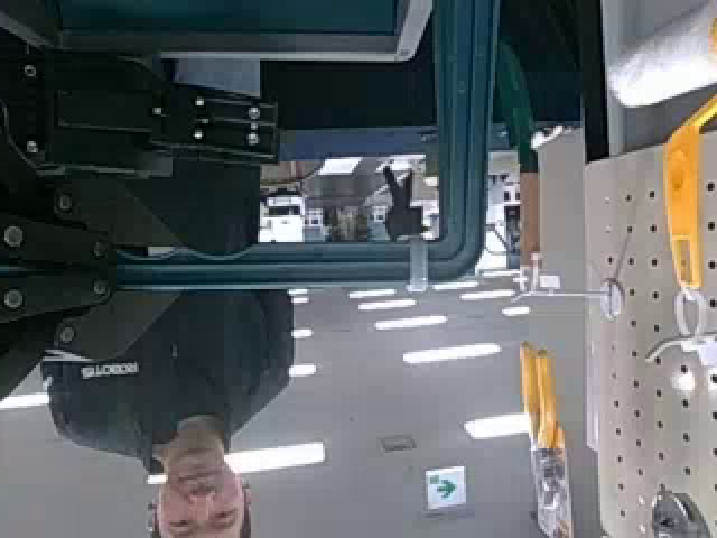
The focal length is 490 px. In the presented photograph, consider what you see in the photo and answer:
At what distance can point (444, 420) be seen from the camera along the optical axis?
12.661 feet

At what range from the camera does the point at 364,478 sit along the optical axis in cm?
347.7

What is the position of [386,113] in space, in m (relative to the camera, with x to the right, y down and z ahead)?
(0.094, -0.521, 1.627)

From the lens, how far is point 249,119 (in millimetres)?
233

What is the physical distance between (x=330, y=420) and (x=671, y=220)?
380.3cm

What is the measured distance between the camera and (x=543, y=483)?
460 millimetres

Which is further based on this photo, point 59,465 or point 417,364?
point 417,364

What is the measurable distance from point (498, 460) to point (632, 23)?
11.875 ft

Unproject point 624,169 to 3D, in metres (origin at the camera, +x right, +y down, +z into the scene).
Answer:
(0.242, -0.091, 0.432)

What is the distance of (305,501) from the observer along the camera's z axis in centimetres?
337.1

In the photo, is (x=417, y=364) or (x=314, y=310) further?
(x=314, y=310)

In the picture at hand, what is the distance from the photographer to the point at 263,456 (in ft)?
11.830

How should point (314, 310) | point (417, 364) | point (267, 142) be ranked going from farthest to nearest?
point (314, 310), point (417, 364), point (267, 142)

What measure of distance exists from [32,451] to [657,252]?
13.835 feet

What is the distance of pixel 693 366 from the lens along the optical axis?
1.218ft

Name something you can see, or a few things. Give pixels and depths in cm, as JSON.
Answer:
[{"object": "green-and-white rectangular exit sign", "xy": [447, 487], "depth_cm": 332.7}]

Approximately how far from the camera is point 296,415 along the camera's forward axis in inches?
153.08

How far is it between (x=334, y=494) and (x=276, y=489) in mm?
414
